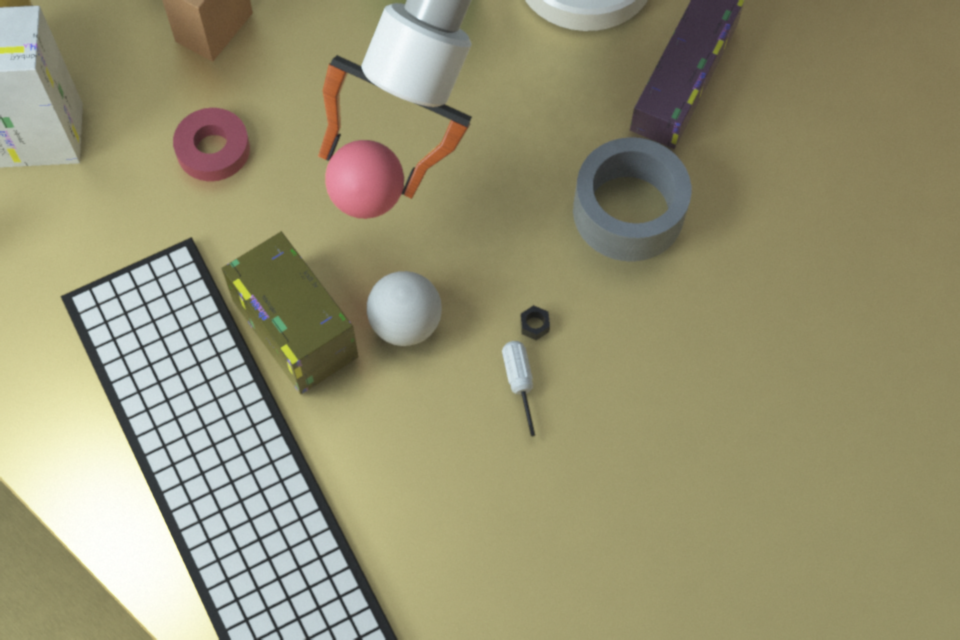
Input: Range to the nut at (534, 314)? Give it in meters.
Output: 1.32 metres
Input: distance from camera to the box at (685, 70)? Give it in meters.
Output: 1.39 metres
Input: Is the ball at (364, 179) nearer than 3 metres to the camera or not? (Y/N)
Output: Y
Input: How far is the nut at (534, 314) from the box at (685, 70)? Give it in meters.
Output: 0.29 metres
